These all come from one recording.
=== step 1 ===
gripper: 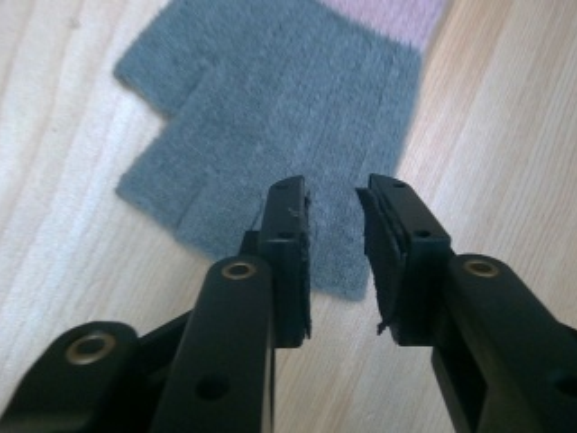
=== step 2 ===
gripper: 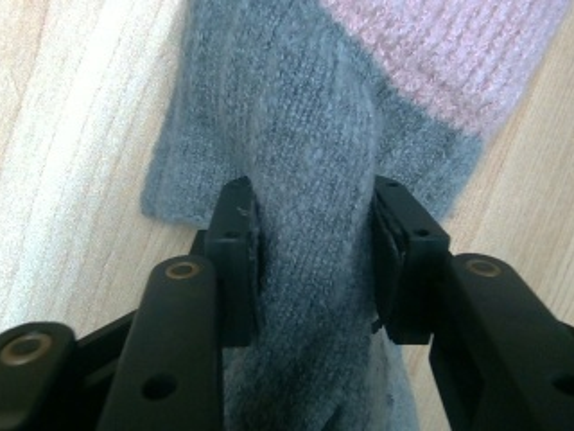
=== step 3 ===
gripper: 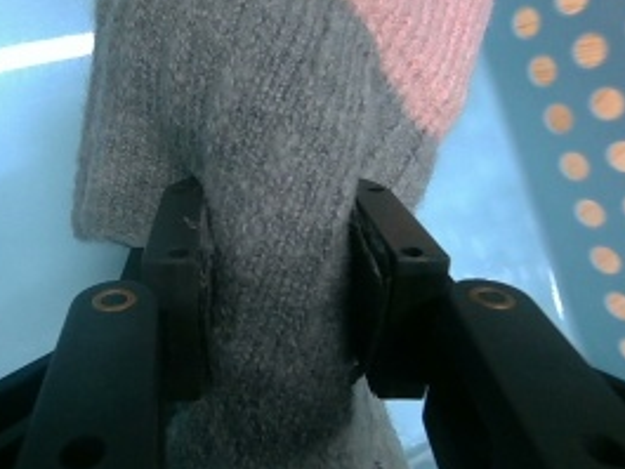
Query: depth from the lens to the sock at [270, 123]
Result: 8.9 centimeters
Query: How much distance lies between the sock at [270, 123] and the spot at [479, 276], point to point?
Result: 11.6 centimeters
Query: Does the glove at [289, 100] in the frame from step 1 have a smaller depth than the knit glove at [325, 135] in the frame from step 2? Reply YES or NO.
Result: NO
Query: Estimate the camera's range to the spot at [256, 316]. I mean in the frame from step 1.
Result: 6.5 centimeters
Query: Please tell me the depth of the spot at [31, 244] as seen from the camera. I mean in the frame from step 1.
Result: 14.0 centimeters
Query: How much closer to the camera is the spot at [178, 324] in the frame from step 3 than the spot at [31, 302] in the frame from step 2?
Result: 3.1 centimeters
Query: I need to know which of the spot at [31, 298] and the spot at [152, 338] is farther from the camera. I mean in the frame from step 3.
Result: The spot at [31, 298]
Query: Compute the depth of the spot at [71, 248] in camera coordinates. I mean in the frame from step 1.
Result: 14.1 centimeters
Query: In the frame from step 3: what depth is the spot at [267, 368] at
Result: 8.8 centimeters
